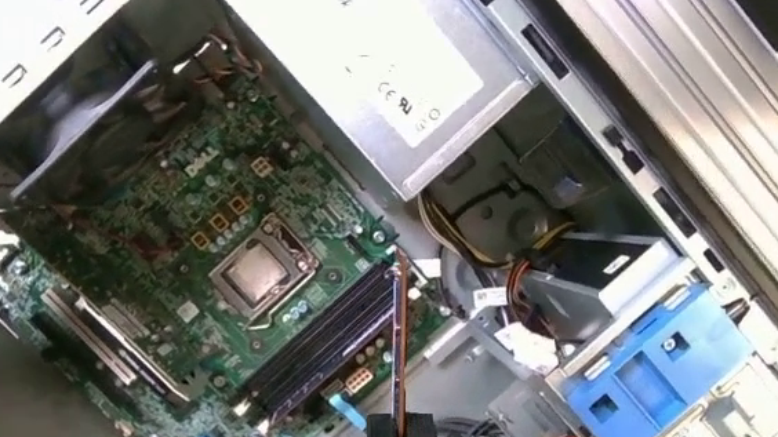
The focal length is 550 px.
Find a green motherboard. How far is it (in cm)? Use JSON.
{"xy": [237, 233], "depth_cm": 38.8}
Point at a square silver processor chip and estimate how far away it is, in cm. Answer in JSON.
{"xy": [271, 263], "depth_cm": 38.7}
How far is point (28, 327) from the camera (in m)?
0.391
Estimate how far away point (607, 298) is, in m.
0.254
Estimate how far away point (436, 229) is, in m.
0.388
